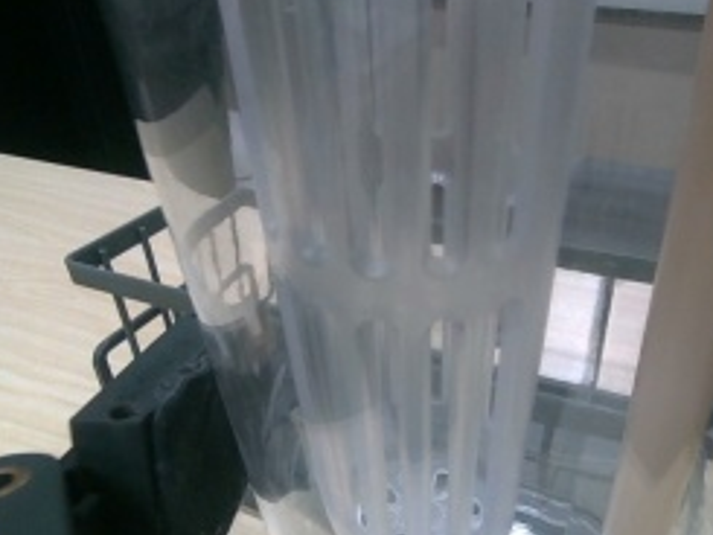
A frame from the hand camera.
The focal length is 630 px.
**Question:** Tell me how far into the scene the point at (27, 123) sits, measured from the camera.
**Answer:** I'd say 139.8 cm.

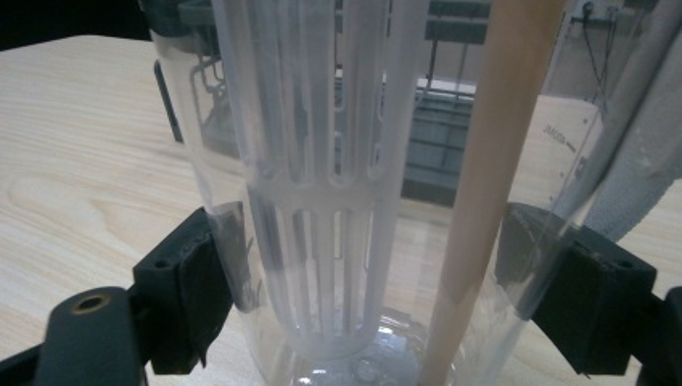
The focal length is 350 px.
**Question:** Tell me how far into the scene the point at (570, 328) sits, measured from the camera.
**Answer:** I'd say 7.3 cm.

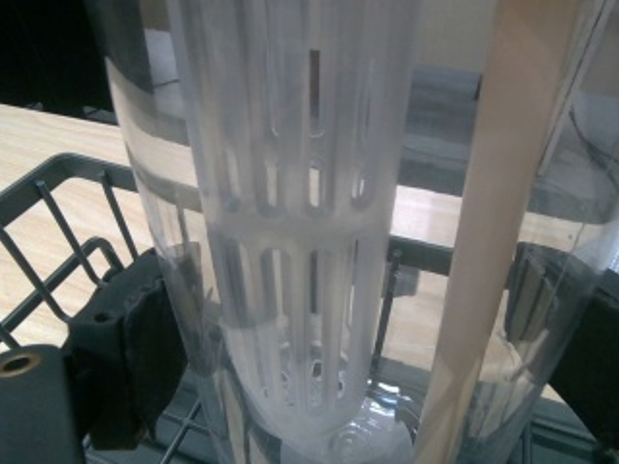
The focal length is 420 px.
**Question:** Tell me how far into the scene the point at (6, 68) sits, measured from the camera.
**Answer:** I'd say 116.2 cm.

